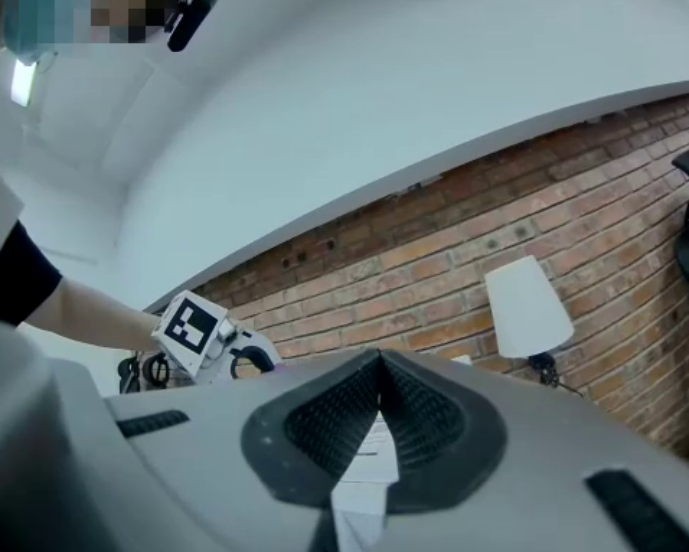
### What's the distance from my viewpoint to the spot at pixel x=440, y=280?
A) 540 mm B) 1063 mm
A) 540 mm

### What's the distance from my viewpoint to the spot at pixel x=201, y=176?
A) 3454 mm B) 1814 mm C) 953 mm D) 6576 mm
C) 953 mm

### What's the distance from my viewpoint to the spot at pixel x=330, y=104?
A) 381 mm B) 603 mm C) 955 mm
B) 603 mm

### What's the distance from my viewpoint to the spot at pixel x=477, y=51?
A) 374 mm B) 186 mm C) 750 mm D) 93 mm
A) 374 mm

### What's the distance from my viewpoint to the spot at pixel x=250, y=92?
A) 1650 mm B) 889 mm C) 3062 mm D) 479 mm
B) 889 mm

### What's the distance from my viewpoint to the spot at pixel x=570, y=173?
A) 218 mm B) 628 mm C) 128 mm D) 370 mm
D) 370 mm

